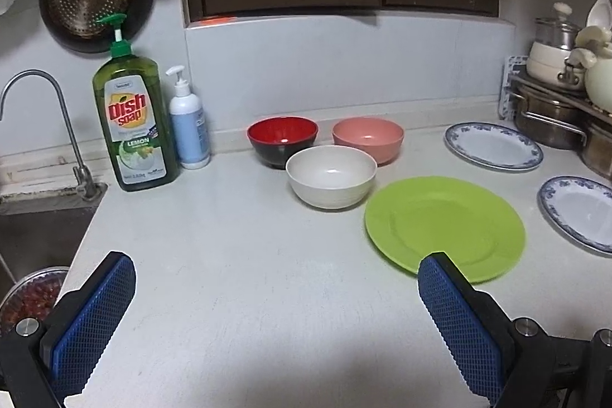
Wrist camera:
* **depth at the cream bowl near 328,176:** 0.518 metres.
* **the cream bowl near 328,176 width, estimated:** 0.122 metres.
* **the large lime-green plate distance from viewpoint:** 0.415 metres.
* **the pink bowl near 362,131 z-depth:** 0.618 metres.
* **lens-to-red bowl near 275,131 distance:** 0.616 metres.
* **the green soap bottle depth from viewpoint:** 0.495 metres.
